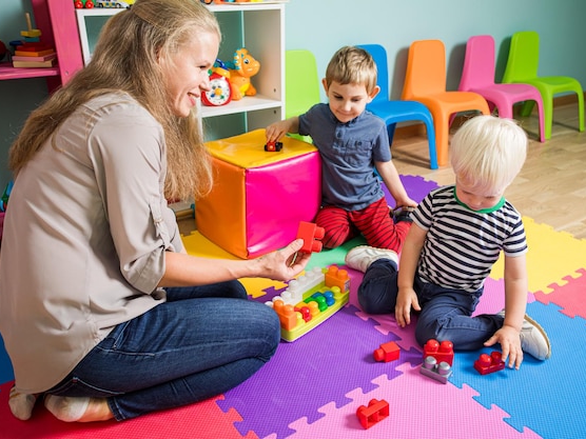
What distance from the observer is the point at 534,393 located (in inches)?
48.7

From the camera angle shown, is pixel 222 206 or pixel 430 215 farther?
pixel 222 206

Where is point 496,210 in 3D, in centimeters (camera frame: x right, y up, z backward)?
(52, 2, -132)

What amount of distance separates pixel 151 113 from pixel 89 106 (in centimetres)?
12

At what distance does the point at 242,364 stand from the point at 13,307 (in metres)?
0.51

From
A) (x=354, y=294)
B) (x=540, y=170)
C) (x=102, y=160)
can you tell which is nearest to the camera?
(x=102, y=160)

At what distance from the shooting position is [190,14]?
1032 mm

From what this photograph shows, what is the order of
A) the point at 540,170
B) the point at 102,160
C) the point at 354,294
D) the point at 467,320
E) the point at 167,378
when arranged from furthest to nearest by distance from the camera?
the point at 540,170
the point at 354,294
the point at 467,320
the point at 167,378
the point at 102,160

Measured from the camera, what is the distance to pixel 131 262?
1.00m

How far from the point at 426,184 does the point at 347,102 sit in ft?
2.89

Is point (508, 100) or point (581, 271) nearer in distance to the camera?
point (581, 271)

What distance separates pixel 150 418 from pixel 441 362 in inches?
27.9

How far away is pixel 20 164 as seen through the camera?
1.03 metres

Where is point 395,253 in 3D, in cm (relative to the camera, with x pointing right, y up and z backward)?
(37, -12, -187)

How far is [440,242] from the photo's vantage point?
1.41 metres

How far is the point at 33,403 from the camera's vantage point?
1.17 m

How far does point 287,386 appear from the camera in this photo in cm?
126

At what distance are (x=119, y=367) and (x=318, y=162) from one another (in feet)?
3.70

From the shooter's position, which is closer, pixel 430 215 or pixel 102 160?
pixel 102 160

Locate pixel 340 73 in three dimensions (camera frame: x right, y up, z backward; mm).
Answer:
(167, 510, -1801)

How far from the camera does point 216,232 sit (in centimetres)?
196

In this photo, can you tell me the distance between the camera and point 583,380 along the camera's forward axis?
1.28m

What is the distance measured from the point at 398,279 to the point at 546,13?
10.7 feet
